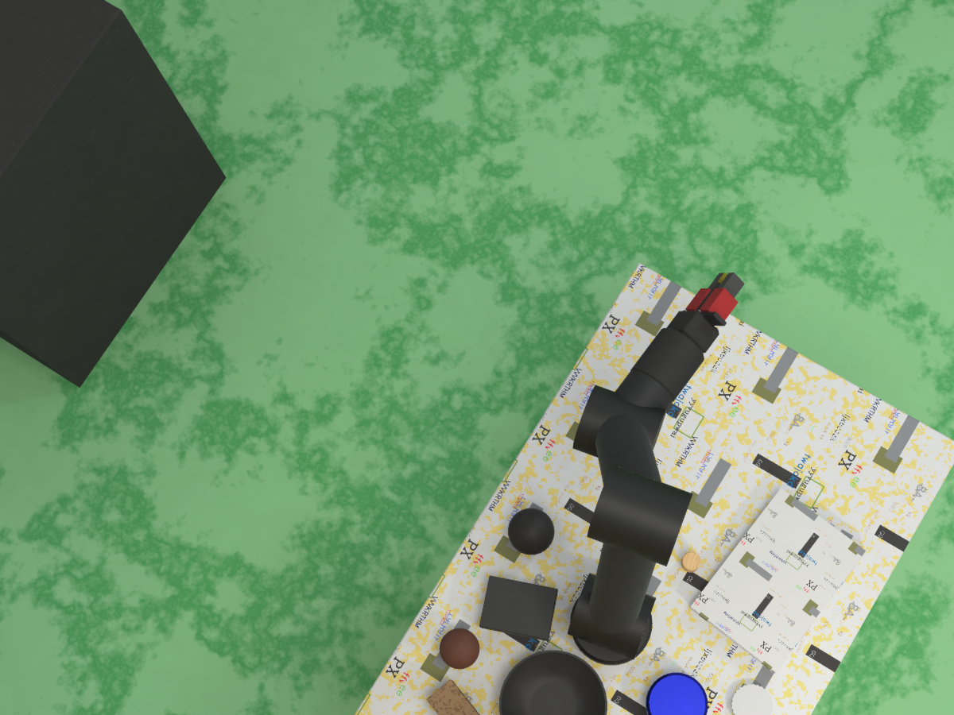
The estimated depth of the spot at pixel (744, 694) from the camera is 2.17m.
The estimated depth of the box at (518, 608) from the camera is 2.21m.
The estimated depth of the book at (777, 580) from the camera is 2.20m.
The estimated depth of the spot at pixel (605, 492) from the camera is 1.73m.
The estimated depth of the ball at (531, 531) from the camera is 2.20m.
The estimated depth of the spot at pixel (686, 704) from the camera is 2.15m.
The Euclidean distance from the spot at pixel (744, 694) to the box at (518, 608) measures 0.34m.
